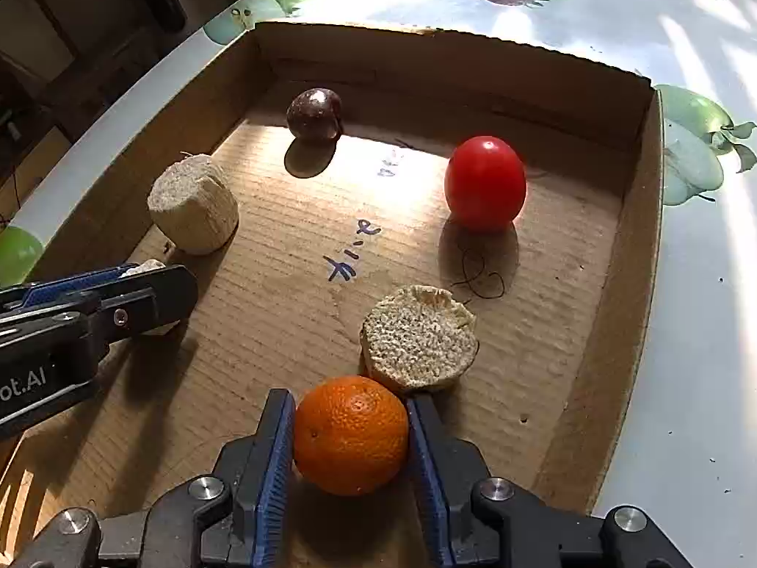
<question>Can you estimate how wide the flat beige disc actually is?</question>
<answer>About 0.031m</answer>
